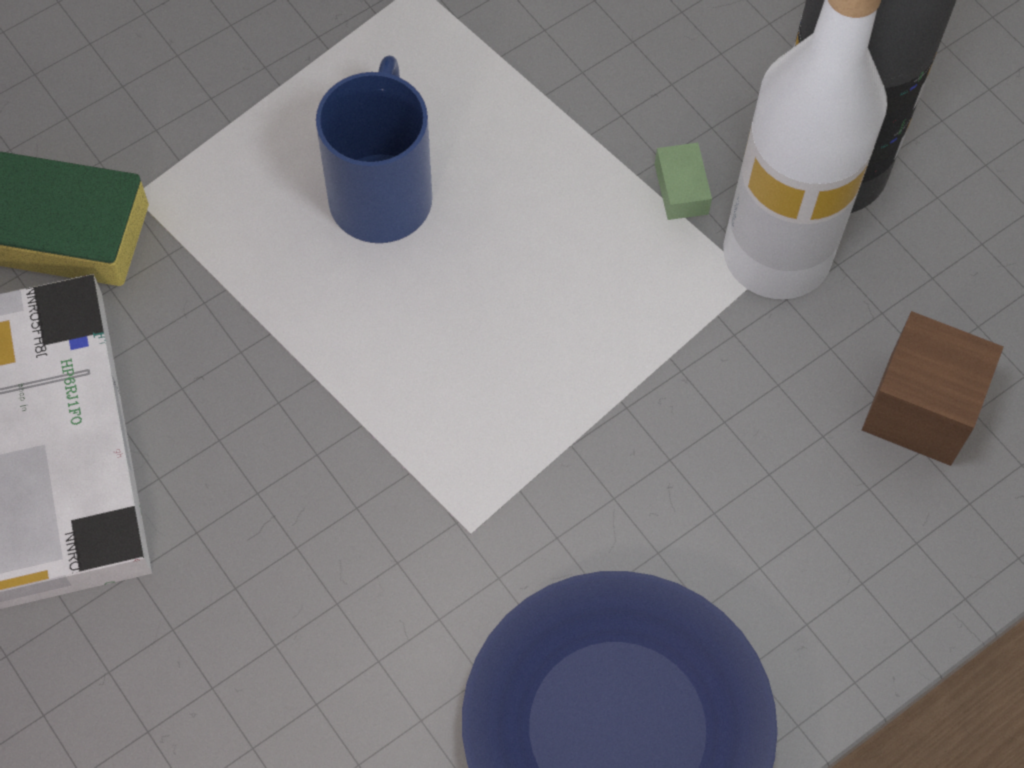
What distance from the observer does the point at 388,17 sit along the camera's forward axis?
4.312 feet

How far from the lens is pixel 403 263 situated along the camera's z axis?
1226mm

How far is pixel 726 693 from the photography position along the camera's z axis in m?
1.09

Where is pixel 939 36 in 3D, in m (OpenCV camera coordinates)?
(0.262, -0.213, 1.087)

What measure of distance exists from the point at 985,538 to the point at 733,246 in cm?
25.4

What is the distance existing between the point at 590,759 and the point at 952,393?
323mm

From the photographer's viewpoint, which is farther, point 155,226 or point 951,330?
point 155,226

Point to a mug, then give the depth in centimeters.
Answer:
(375, 134), 123.5 centimeters

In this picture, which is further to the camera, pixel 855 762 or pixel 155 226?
pixel 855 762

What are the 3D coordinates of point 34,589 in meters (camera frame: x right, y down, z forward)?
(-0.297, 0.128, 1.104)

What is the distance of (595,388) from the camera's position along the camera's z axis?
1.19 metres

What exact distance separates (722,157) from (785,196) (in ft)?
0.57

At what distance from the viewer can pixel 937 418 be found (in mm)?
1121

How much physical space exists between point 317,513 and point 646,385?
235 millimetres

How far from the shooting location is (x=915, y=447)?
1.17 m

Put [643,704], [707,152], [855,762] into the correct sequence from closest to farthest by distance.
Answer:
[643,704], [707,152], [855,762]

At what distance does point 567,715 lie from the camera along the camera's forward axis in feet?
3.58

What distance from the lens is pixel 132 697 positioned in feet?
3.60
